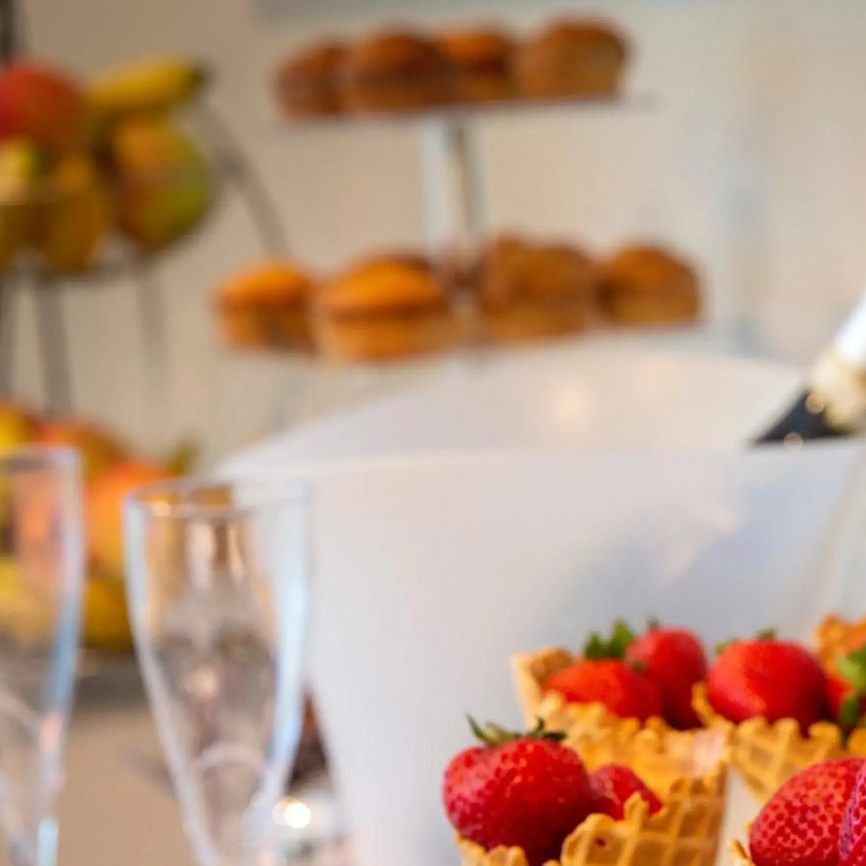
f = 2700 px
the camera and pixel column 478, row 503 more than 1 metre apart? (yes/no)
No
the depth at pixel column 842, row 86?
1.41 metres
Report the point-to-point distance between pixel column 478, row 503 and the muffin at column 385, row 312.
0.80 metres
Guess how far pixel column 860, row 102 is from the lens.
1.38 metres
How far into the scene is the muffin at column 385, row 312, counting from the camera?
1.60 metres
I want to know how far pixel column 6, row 129 is from the camera.
1.48 metres
